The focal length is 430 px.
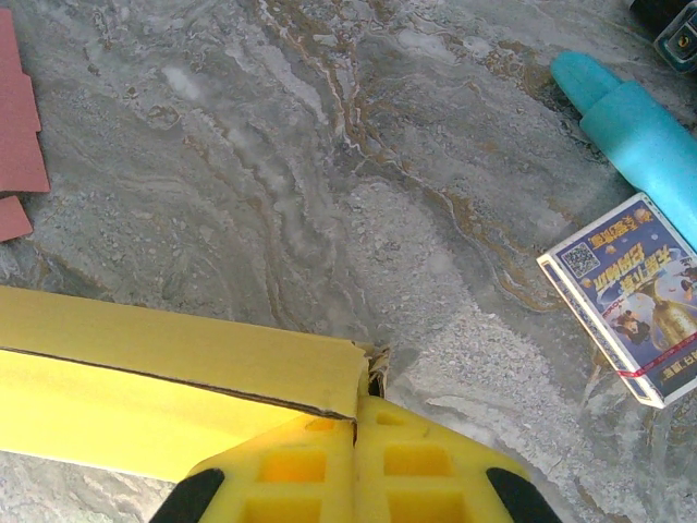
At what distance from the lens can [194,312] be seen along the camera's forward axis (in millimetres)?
245

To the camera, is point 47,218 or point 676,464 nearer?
point 676,464

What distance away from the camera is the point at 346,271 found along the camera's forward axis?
241 mm

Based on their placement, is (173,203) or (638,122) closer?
(638,122)

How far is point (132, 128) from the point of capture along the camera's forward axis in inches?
10.69

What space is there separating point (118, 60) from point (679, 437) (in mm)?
395

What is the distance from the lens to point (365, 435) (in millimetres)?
74

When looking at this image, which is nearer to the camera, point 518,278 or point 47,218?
point 518,278

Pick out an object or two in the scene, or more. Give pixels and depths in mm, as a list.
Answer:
- teal tube (637, 131): 208 mm
- small printed card box (632, 295): 205 mm

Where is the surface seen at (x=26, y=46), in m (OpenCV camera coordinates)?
(-0.223, -0.149, 0.291)

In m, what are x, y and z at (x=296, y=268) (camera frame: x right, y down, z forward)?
(-0.030, 0.004, 0.244)

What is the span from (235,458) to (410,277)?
17.8 centimetres

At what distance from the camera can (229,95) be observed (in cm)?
26.8

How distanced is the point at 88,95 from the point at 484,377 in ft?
0.995

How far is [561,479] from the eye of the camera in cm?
21.1

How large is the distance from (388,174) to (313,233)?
0.182 ft

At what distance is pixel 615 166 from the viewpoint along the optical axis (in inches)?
8.85

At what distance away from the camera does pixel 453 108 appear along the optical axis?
0.825 feet
